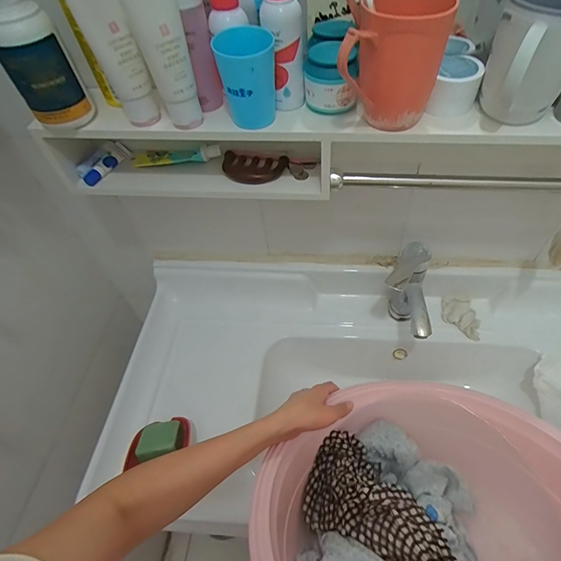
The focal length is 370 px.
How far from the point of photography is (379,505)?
41.1cm

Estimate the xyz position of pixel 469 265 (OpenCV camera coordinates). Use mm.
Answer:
(363, -28, 691)

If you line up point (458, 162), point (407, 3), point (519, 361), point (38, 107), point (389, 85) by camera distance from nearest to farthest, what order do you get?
point (407, 3)
point (389, 85)
point (38, 107)
point (458, 162)
point (519, 361)

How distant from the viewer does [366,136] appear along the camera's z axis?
0.434 m

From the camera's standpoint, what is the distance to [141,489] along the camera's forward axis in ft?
1.187

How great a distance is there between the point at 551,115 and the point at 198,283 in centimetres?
64.0

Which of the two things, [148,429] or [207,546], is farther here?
[207,546]

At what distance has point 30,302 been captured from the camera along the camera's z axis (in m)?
0.747

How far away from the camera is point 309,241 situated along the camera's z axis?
28.27 inches

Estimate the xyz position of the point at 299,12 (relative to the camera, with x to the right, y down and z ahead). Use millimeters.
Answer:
(22, -278, 409)

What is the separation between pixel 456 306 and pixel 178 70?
23.66 inches

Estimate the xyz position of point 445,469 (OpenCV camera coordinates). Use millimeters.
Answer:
(229, 262, 481)

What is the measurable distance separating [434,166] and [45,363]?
2.719ft

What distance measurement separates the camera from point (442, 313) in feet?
2.354

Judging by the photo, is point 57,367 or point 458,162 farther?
point 57,367

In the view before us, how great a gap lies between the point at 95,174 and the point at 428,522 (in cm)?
62.5

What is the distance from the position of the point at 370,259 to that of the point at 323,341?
191 mm

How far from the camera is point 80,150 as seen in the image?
540mm

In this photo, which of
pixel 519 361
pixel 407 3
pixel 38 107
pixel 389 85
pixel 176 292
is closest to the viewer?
pixel 407 3

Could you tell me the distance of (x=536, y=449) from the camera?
0.450m

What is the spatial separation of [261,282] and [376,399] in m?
0.345

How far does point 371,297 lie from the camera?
0.753 meters

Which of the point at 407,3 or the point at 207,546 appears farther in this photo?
the point at 207,546
